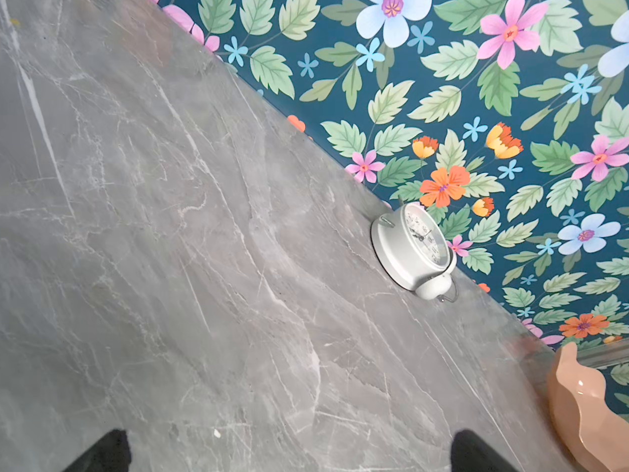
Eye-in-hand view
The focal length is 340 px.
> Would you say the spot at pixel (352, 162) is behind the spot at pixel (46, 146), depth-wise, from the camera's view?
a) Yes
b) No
a
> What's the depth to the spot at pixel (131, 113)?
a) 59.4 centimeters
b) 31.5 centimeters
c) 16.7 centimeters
b
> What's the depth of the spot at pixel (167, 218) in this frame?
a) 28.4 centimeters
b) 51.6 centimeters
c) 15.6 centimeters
a
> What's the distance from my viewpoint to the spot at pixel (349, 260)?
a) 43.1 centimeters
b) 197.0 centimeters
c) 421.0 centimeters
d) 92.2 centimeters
a
